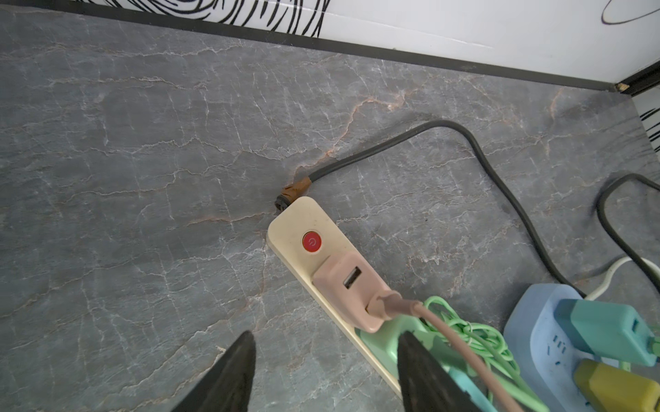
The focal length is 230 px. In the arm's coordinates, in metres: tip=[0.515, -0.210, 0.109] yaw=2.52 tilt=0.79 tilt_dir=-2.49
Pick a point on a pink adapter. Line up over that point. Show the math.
Pink adapter: at (350, 288)
Going straight down, the gripper lands at: (292, 308)
Offset right in the image ≈ 0.019 m
Offset up in the image ≈ 0.018 m
Image right, in the arm's axes = (cos(yaw), sin(yaw)) = (cos(2.52), sin(2.52)) = (-0.813, 0.582)
Image up, in the arm's axes = (-sin(yaw), cos(yaw)) = (-0.582, -0.813)
Move = offset right × image right + offset up × image up = 0.019 × (-0.813, 0.582) + 0.018 × (-0.582, -0.813) = (-0.026, -0.004) m
Goal = tip + move = (0.515, -0.210) + (-0.026, -0.004) = (0.489, -0.214) m
Distance to move = √((-0.026)² + (-0.004)²) = 0.026 m
Lined up before the move (within 0.02 m)? 0.026 ≥ 0.02, so no
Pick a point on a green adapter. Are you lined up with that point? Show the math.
Green adapter: at (385, 339)
Going straight down, the gripper lands at: (292, 308)
Offset right in the image ≈ 0.040 m
Offset up in the image ≈ -0.007 m
Image right, in the arm's axes = (cos(yaw), sin(yaw)) = (cos(2.52), sin(2.52)) = (-0.813, 0.582)
Image up, in the arm's axes = (-sin(yaw), cos(yaw)) = (-0.582, -0.813)
Move = offset right × image right + offset up × image up = 0.040 × (-0.813, 0.582) + (-0.007) × (-0.582, -0.813) = (-0.028, 0.029) m
Goal = tip + move = (0.515, -0.210) + (-0.028, 0.029) = (0.487, -0.181) m
Distance to move = √((-0.028)² + 0.029²) = 0.040 m
Lined up (within 0.02 m)? 0.040 ≥ 0.02, so no
